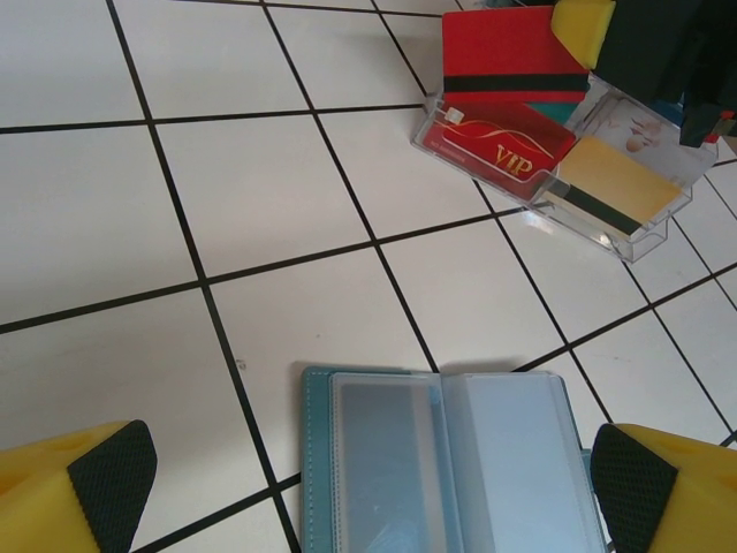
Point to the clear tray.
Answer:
(645, 232)

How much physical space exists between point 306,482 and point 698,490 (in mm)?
156

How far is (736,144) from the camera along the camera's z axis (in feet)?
1.702

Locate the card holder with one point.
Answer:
(450,460)

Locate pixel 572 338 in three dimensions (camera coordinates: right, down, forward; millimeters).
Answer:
(134, 38, 294)

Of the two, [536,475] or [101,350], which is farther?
[536,475]

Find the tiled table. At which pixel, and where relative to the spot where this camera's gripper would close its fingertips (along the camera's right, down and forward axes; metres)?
(173, 207), offset (-0.099, -0.070, 0.136)

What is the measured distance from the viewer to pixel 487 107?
0.983ft

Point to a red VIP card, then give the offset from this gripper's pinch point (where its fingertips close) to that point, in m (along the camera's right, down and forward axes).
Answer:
(495, 144), offset (0.087, -0.126, 0.217)

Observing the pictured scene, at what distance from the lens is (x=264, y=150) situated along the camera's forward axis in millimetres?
267

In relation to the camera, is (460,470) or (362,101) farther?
(362,101)

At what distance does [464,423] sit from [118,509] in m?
0.176

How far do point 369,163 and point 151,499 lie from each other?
0.711ft

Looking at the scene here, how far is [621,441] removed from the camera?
8.3cm

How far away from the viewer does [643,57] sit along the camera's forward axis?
0.221m

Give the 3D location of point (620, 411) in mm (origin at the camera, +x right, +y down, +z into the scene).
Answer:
(158, 83, 281)

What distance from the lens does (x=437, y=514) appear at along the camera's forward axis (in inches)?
8.05

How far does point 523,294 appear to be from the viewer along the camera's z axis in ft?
0.964

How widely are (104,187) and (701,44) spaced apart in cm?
29.3

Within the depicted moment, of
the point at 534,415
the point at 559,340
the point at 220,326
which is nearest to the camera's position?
the point at 220,326

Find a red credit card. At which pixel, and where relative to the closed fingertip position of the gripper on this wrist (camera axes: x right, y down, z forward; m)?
(507, 52), offset (0.081, -0.167, 0.172)

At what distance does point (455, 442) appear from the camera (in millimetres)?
223
